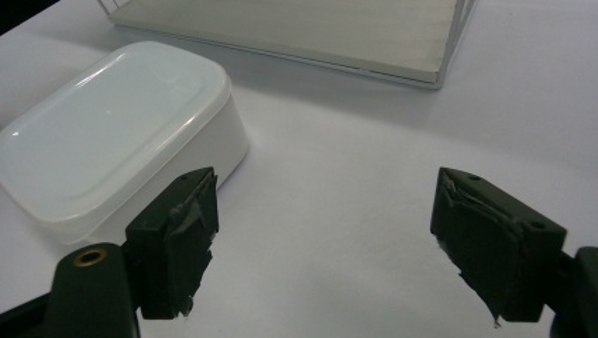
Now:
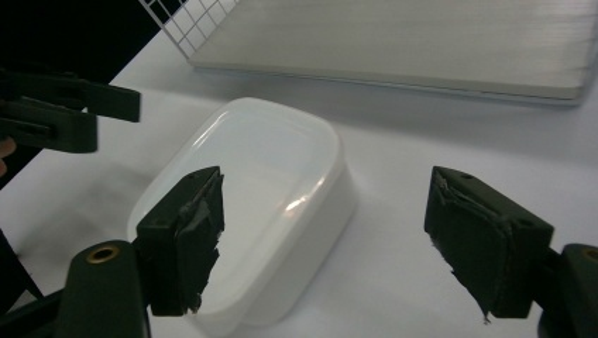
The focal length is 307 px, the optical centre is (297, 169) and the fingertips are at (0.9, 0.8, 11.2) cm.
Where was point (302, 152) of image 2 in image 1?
[190, 87]
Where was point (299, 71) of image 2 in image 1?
[216, 38]
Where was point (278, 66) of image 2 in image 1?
[197, 32]
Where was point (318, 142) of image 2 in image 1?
[206, 79]
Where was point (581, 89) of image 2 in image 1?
[438, 73]
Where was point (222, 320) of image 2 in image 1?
[72, 230]
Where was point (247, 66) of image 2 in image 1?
[167, 29]
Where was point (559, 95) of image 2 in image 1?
[423, 77]
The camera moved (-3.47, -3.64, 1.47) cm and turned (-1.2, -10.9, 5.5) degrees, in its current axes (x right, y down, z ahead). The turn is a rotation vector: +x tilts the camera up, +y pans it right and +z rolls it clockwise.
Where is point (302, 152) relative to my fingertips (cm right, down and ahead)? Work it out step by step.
In image 1: (190, 87)
Lens distortion: small
Without the rotation = (190, 87) rotated by (1.2, 10.9, -5.5) degrees = (244, 92)
Disparity in y = 92 - 152 = -60 px
Pixels from centre = 92 - 169 = -77 px
Depth = (focal length * move down - pixels from centre * move ahead) / disparity = (307 * (-3.64) - (-77) * 1.47) / (-60) = (-1117.48 - (-113.19)) / (-60) = -1004.29 / (-60) = 16.7 cm
Right of the camera = (x - centre x) * depth / focal length = (302 - 297) * 16.7 / 307 = 0.3 cm
Down from the camera = (y - centre y) * depth / focal length = (152 - 169) * 16.7 / 307 = -0.9 cm
From the fingertips = (right, down, depth) - fingertips = (0.3, -0.9, 16.7) - (0.9, 0.8, 11.2) = (-0.6, -1.7, 5.5) cm
Would the fingertips close on that exact spot? no
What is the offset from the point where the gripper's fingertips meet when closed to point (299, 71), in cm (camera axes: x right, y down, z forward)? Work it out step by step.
In image 1: (216, 38)
Lens distortion: small
Without the rotation = (216, 38) rotated by (1.2, 10.9, -5.5) degrees = (264, 40)
Disparity in x = 264 - 299 = -35 px
Pixels from centre = 264 - 297 = -33 px
Depth = (focal length * move right - pixels from centre * move ahead) / disparity = (307 * (-3.47) - (-33) * 1.47) / (-35) = (-1065.29 - (-48.51)) / (-35) = -1016.78 / (-35) = 29.1 cm
Right of the camera = (x - centre x) * depth / focal length = (299 - 297) * 29.1 / 307 = 0.2 cm
Down from the camera = (y - centre y) * depth / focal length = (71 - 169) * 29.1 / 307 = -9.3 cm
From the fingertips = (right, down, depth) - fingertips = (0.2, -9.3, 29.1) - (0.9, 0.8, 11.2) = (-0.7, -10.1, 17.9) cm
Would the fingertips close on that exact spot? no
